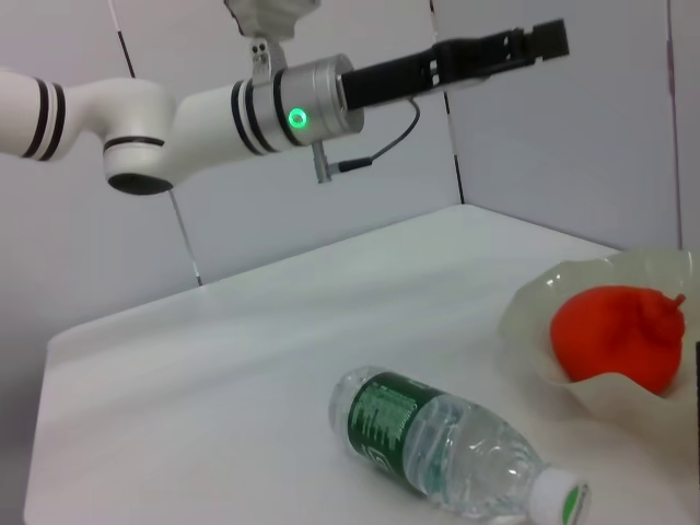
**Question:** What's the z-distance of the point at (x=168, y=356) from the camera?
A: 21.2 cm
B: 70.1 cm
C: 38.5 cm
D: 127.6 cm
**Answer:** B

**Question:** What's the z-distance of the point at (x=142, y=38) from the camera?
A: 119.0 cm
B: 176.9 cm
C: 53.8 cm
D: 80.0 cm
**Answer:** D

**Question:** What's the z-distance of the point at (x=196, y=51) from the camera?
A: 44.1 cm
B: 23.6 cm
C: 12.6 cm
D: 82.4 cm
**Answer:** D

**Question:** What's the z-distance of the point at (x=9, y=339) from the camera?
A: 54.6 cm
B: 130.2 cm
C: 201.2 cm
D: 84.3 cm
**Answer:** D

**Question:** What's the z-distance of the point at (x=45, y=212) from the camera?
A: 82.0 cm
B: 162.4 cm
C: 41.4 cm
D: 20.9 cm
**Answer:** A

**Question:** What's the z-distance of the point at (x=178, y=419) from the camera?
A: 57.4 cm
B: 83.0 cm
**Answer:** A

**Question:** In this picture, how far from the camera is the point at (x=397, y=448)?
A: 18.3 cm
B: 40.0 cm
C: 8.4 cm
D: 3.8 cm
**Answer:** B

